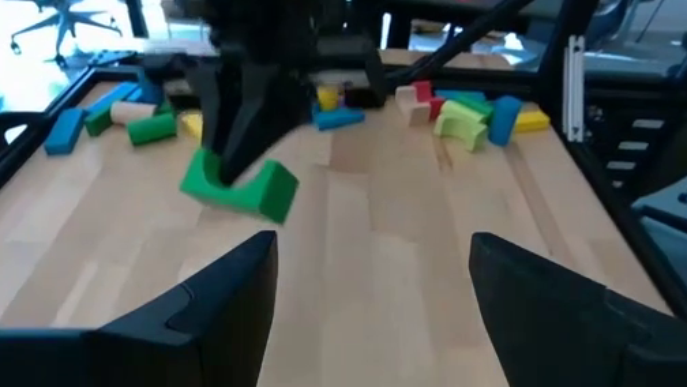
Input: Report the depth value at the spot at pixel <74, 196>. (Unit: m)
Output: roughly 0.484 m
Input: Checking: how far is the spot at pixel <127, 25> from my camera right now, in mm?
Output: roughly 2704 mm
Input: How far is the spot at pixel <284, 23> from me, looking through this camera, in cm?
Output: roughly 28.7 cm
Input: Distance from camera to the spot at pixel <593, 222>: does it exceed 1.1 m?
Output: no
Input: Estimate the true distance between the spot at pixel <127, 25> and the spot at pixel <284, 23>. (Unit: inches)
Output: roughly 115.2 in
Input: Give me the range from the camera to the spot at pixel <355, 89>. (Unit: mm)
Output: roughly 299 mm
